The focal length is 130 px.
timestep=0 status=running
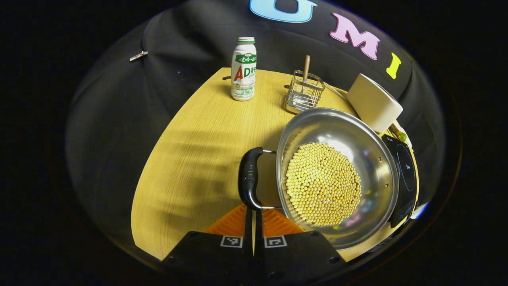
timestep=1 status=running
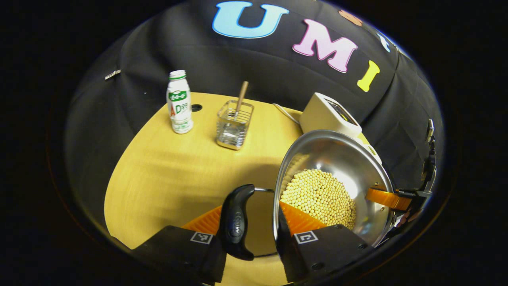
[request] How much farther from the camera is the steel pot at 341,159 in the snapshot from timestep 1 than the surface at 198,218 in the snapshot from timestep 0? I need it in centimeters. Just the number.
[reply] 6.6
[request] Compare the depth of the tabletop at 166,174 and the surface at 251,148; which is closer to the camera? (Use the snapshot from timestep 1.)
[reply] tabletop at 166,174
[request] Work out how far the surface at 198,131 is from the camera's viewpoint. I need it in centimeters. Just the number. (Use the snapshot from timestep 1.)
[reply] 34.5
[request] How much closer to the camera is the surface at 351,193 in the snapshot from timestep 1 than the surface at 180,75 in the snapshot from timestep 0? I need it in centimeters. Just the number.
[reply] 28.3
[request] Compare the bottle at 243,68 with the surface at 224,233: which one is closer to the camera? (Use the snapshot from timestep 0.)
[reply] surface at 224,233
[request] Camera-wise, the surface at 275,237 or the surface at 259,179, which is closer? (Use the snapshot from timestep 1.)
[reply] surface at 275,237
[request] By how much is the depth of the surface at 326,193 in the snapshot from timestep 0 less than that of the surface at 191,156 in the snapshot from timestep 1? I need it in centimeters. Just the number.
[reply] 9.1
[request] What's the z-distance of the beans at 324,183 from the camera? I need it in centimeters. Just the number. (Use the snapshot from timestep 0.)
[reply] 20.6
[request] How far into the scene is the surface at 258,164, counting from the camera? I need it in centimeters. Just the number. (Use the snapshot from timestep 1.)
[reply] 32.2
